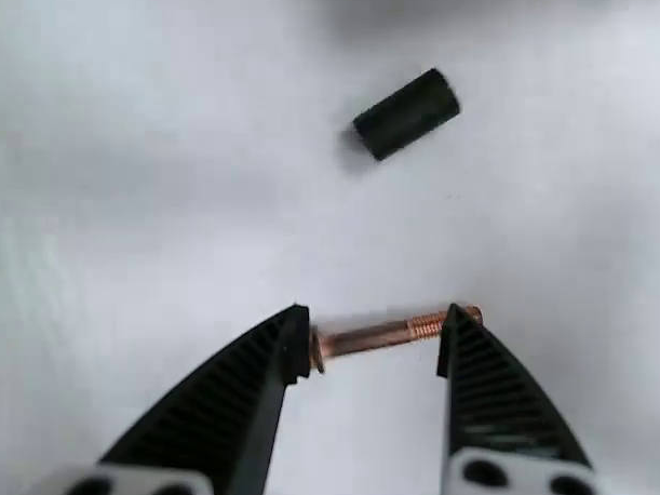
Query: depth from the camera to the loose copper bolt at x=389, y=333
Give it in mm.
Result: approx. 197 millimeters
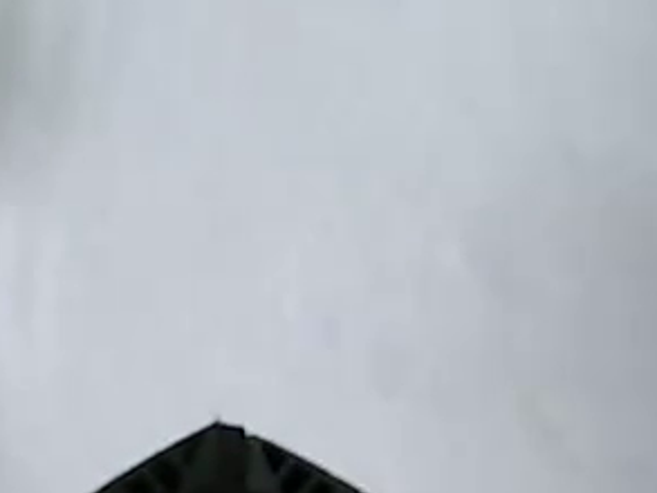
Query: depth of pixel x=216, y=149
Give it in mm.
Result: approx. 178 millimeters
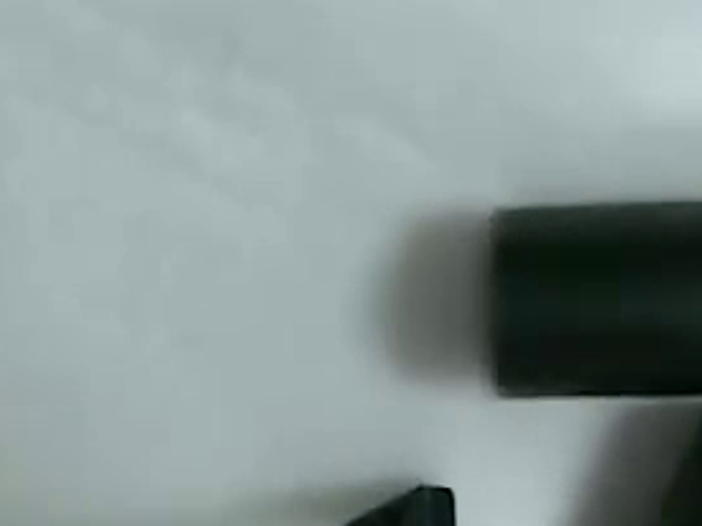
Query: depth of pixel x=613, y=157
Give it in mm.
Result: approx. 103 millimeters
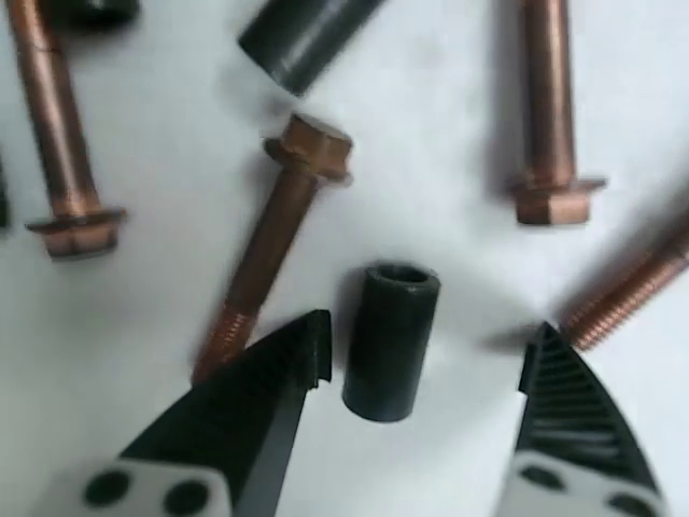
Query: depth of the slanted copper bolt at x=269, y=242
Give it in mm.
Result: approx. 109 millimeters
